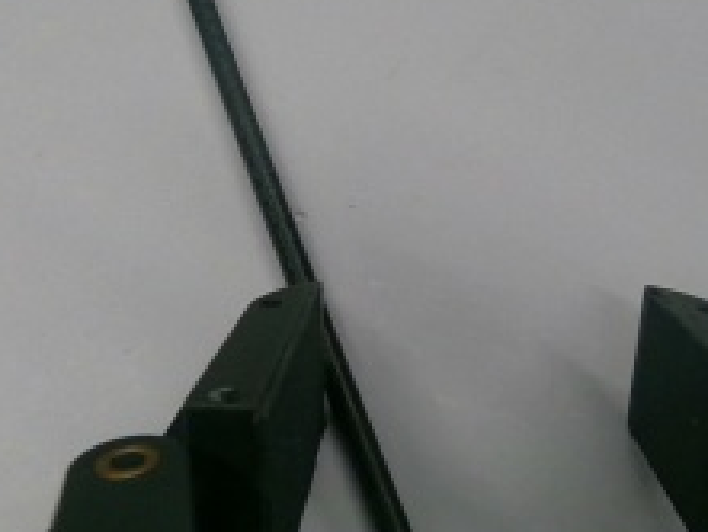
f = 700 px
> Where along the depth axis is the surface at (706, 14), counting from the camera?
150 mm
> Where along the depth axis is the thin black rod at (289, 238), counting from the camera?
128 mm
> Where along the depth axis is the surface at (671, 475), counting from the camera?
80 mm
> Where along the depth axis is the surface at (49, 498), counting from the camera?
112 mm
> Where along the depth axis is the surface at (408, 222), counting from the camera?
130 mm
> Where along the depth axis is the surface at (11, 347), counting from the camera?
123 mm
